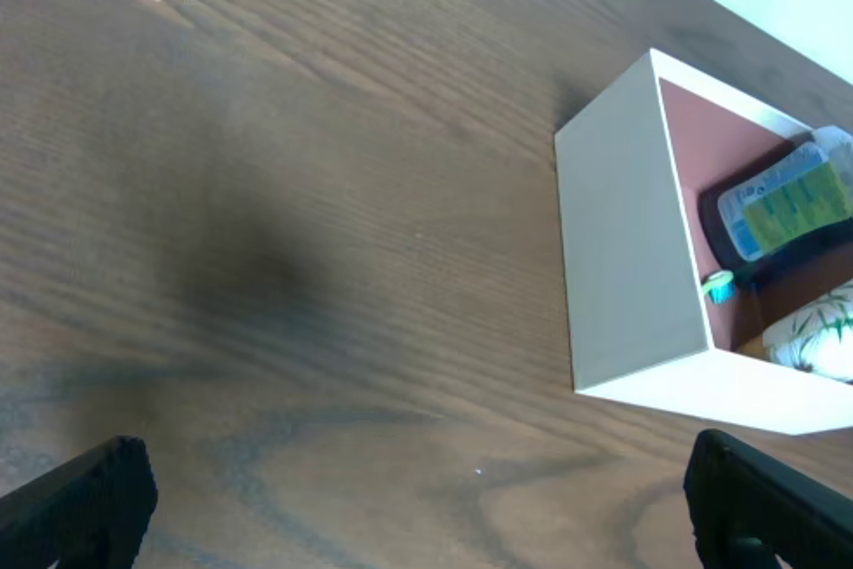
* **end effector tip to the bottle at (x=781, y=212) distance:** 38 centimeters
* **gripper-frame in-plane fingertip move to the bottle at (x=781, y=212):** 25 centimeters right, 6 centimeters down
